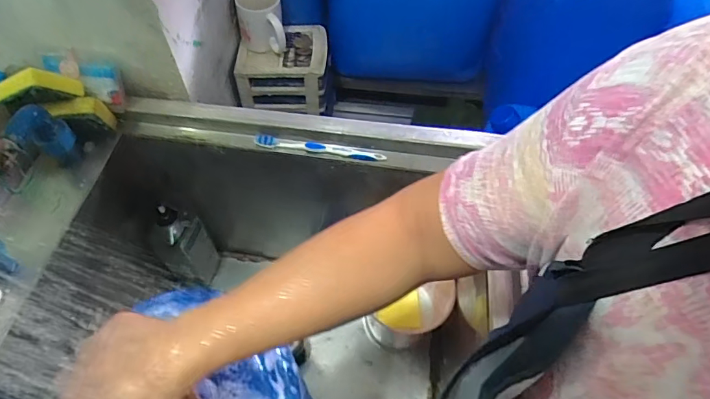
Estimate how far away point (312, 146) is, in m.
0.60
